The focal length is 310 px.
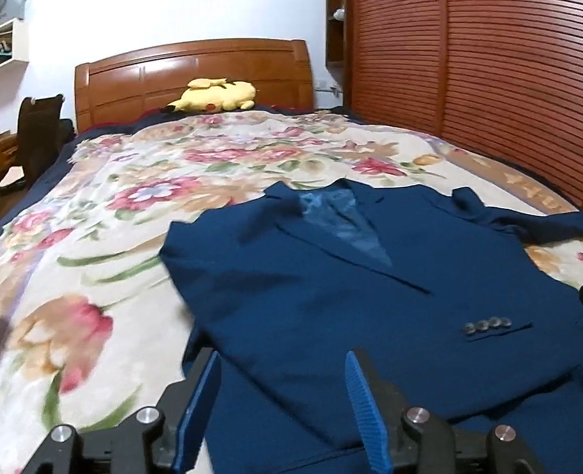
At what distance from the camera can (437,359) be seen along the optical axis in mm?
217

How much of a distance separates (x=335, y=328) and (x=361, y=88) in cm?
165.9

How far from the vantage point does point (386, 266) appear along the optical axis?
1.164 ft

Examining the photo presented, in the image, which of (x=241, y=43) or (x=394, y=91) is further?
(x=241, y=43)

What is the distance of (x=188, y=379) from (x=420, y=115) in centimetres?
140.5

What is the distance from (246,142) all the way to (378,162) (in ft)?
1.757

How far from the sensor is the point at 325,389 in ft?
0.637

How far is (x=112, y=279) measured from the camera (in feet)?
1.108

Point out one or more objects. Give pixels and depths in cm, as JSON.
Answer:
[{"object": "navy blue suit jacket", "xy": [338, 305], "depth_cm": 26.9}, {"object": "floral bedspread", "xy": [99, 255], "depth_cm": 39.1}]

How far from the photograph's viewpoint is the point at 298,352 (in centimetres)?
22.2

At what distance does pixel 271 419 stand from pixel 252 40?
2.055m

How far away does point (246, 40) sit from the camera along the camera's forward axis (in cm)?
165.9

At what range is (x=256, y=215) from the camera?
0.436 m

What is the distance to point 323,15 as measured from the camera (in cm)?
176.4

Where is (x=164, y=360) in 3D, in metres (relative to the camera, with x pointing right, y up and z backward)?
(-0.112, -0.105, -0.236)

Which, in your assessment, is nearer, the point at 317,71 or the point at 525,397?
the point at 525,397

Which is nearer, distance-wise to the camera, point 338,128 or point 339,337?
point 339,337

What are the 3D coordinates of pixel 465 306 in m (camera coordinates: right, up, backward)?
(0.185, -0.068, -0.280)
